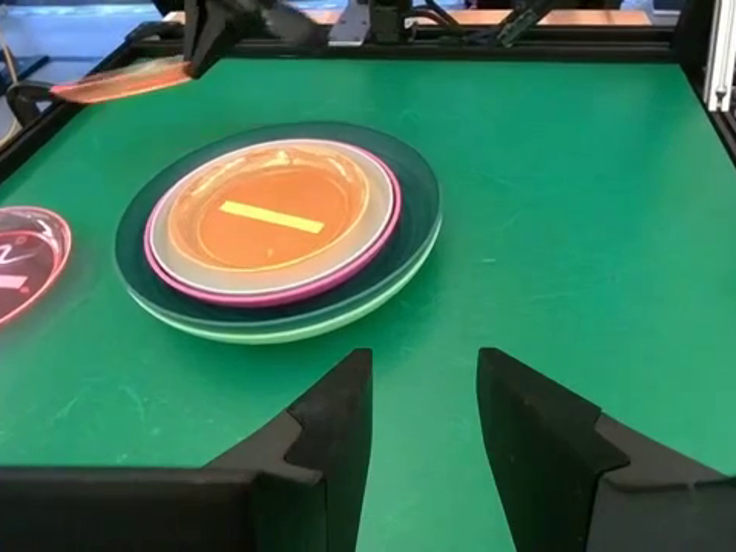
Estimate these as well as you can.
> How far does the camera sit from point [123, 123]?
57.1 cm
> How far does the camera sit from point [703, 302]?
34.6 cm
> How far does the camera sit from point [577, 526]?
6.3 cm
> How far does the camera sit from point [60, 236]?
42.5 cm
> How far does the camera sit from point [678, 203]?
41.7 cm
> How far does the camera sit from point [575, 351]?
32.6 cm
